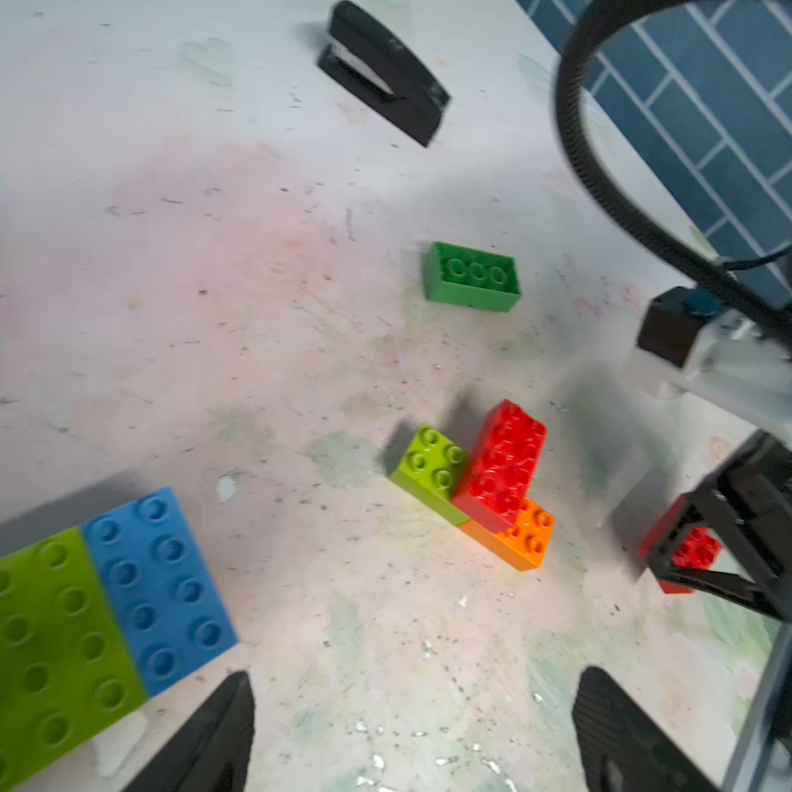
The approach-axis offset between the TCP and the lone green brick near column 471, row 276 is 25 centimeters.
The end effector reaches the black wedge-shaped stapler near column 382, row 71 with its fingertips after moving 2 centimeters to the left, 16 centimeters up and 33 centimeters forward.
From where the picture was taken, the blue brick near column 160, row 589 is about 16 centimeters away.
For a straight-on approach to the lone green brick near column 471, row 276, shift the end effector 4 centimeters to the right and 4 centimeters up.
To grasp the blue brick near column 160, row 589, the jaws have to slide left.
